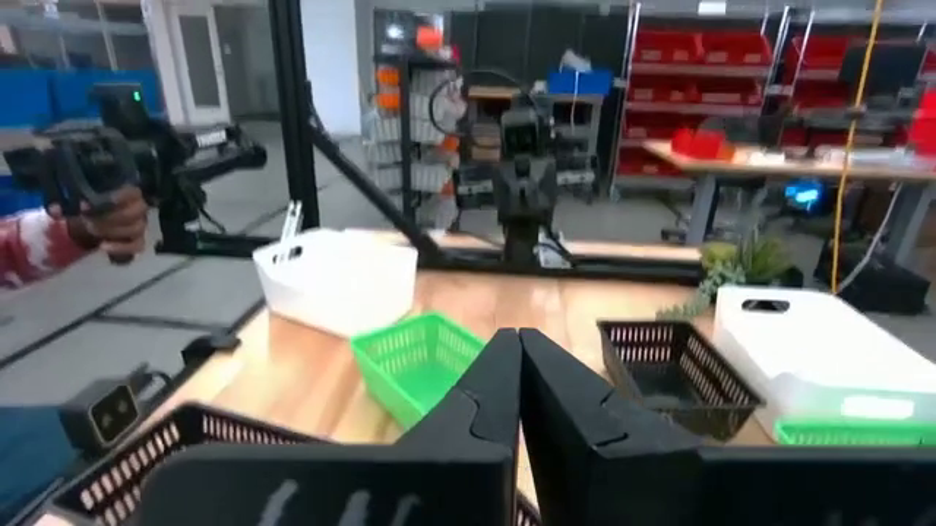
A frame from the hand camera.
**Question:** Is the white basket at (340, 290)'s width under 30 centimeters? Yes or no?
**Answer:** Yes

**Question:** The white basket at (340, 290) is how far from the black basket at (670, 373), in centimetres? Digits only.
**Answer:** 38.0

